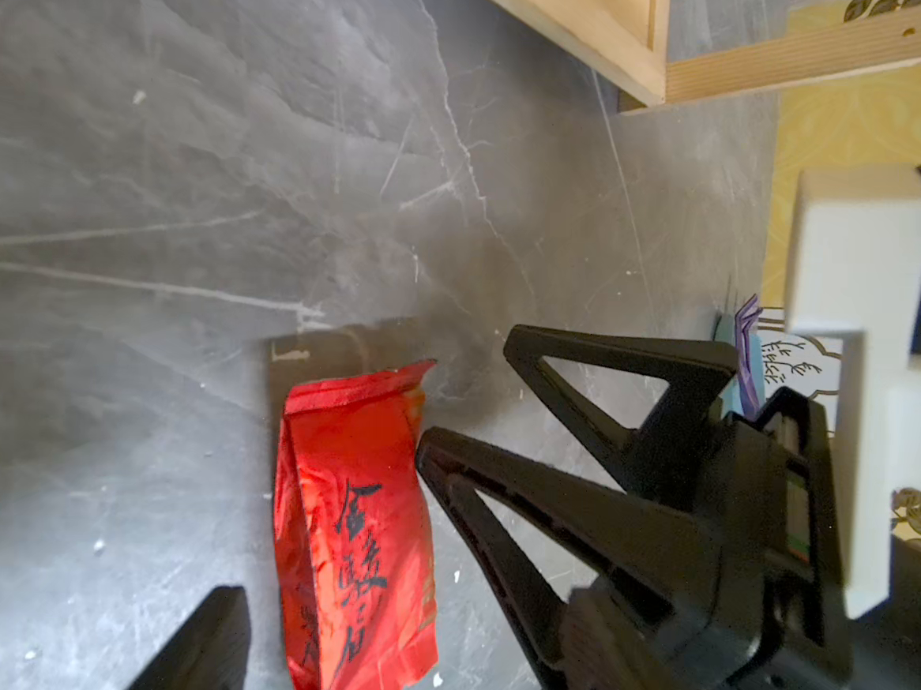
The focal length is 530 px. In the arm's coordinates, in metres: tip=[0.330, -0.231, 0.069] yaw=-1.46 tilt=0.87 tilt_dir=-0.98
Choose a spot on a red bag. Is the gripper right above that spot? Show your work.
Red bag: at (348, 508)
Spot straight below the gripper: (222, 505)
Gap right in the image ≈ 0.030 m
Gap up in the image ≈ -0.005 m
Image right, in the arm's axes = (cos(yaw), sin(yaw)) = (cos(-1.46), sin(-1.46)) = (0.111, -0.994)
Image up, in the arm's axes = (-sin(yaw), cos(yaw)) = (0.994, 0.111)
Move = gap right × image right + gap up × image up = 0.030 × (0.111, -0.994) + (-0.005) × (0.994, 0.111) = (-0.002, -0.030) m
New position = tip + move = (0.330, -0.231) + (-0.002, -0.030) = (0.328, -0.261) m
Distance to move = √((-0.002)² + (-0.030)²) = 0.030 m
Lined up (within 0.02 m)? 0.030 ≥ 0.02, so no
